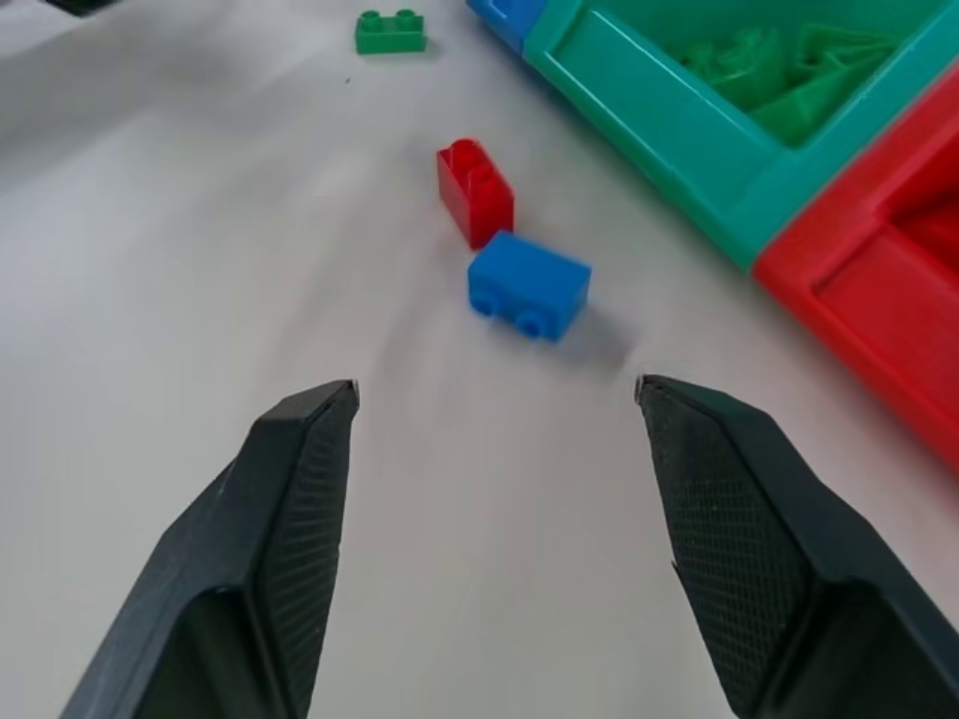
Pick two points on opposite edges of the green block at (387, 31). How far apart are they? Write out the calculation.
True span ≈ 3.1 cm
Edges: (355, 33), (424, 30)
Span in pixels = √((424 - 355)² + (33 - 30)²) = 69 px
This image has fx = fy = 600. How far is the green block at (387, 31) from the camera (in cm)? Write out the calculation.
Depth = focal length × true span / span in pixels = 600 × 3.1 / 69 = 27.0 cm
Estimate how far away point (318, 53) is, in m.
0.272
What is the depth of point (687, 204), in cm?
17.3
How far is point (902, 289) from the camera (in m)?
0.135
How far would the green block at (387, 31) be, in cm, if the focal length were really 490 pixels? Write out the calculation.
Depth = focal length × true span / span in pixels = 490 × 3.1 / 69 = 22.0 cm
